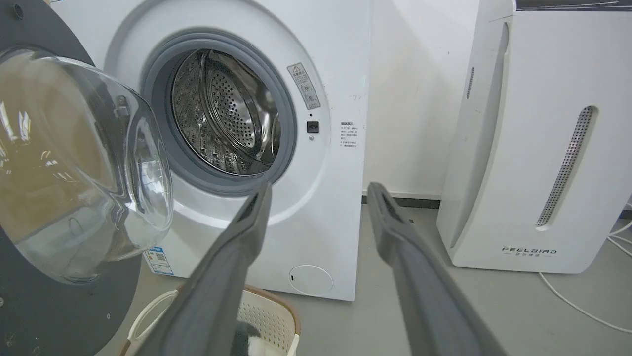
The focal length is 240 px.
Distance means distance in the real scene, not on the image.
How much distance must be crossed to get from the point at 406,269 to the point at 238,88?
86.8cm

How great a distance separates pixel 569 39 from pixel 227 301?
685 millimetres

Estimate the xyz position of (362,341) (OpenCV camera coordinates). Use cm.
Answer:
(11.1, 38.9, 56.5)

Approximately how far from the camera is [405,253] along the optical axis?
0.075 metres

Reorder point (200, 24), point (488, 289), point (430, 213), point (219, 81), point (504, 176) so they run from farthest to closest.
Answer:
1. point (430, 213)
2. point (219, 81)
3. point (488, 289)
4. point (504, 176)
5. point (200, 24)

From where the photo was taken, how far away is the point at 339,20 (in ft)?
1.174

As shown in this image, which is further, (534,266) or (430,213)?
(430,213)

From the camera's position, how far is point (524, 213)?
0.601 meters

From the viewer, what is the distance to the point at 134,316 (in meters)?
0.628

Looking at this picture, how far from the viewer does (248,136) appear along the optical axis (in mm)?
890

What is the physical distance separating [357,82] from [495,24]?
1.221 feet

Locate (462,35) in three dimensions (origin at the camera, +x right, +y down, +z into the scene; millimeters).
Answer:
(458, -437, 742)

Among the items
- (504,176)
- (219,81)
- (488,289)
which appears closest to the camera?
(504,176)

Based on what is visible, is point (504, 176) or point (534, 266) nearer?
point (504, 176)

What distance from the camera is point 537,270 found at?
2.242 feet

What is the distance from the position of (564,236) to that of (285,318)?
731 mm

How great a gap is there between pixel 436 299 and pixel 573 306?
0.897m

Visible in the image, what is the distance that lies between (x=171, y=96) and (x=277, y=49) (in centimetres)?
30.1

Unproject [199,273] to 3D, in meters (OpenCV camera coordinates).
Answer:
(-0.033, 0.028, 0.069)

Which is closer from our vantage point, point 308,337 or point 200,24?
point 200,24

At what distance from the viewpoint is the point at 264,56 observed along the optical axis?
41.9cm

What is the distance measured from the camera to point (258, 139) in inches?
35.02

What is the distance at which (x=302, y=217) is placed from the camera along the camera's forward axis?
530 millimetres
